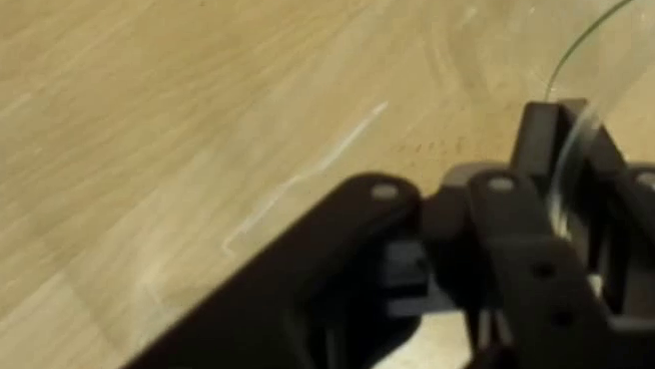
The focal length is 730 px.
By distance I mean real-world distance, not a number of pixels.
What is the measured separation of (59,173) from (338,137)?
0.10 meters

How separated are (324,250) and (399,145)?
0.18m

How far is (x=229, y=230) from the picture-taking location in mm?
295

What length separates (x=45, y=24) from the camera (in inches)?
10.41

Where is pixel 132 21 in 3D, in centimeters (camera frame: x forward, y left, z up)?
(26.4, 6.6, 5.7)

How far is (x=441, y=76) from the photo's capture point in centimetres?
28.0

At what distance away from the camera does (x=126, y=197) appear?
28.8cm

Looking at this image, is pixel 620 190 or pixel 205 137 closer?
pixel 620 190

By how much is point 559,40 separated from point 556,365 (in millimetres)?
229

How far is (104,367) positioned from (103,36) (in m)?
0.13

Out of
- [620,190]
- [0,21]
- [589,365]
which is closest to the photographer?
[589,365]

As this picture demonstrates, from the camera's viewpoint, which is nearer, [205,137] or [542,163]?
[542,163]

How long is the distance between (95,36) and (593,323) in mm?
223

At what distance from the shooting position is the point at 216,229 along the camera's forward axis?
29.5cm

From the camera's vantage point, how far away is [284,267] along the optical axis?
0.10 meters

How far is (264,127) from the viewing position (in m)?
0.28

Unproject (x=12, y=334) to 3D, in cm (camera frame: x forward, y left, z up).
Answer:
(30.6, 11.7, -5.6)

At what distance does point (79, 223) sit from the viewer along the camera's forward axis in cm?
29.1

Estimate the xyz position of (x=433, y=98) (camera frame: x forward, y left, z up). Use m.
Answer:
(0.282, -0.041, 0.033)

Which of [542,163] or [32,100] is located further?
[32,100]

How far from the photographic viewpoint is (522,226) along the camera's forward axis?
0.11 metres

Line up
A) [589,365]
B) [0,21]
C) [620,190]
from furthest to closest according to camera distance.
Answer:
1. [0,21]
2. [620,190]
3. [589,365]

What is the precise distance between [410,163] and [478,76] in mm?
44
